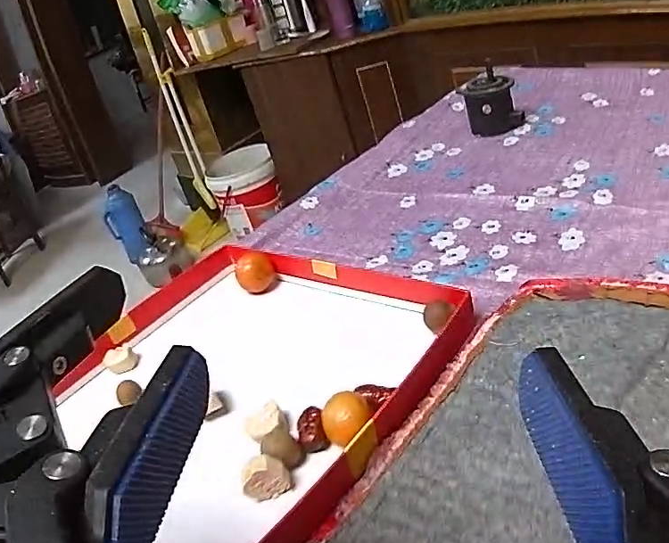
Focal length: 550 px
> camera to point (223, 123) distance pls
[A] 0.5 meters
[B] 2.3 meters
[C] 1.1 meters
[B]
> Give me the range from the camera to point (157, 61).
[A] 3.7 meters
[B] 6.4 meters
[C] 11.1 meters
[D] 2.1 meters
[D]
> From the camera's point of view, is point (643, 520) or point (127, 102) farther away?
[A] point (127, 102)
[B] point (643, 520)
[A]
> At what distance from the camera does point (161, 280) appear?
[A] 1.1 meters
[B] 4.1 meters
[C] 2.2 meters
[C]
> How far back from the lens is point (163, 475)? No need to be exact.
0.1 meters
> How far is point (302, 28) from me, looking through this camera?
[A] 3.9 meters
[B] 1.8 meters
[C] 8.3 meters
[B]
